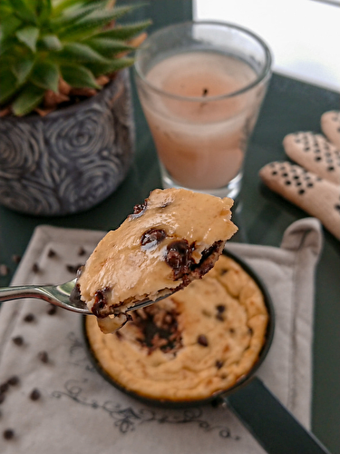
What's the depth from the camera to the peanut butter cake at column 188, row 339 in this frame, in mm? 484 mm
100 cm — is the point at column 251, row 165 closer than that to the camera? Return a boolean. true
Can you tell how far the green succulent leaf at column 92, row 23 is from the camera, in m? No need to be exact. 0.49 m
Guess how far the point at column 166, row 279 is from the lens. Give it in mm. 379 mm
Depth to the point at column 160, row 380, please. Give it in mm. 461 mm
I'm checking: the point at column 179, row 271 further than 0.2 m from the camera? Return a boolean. true
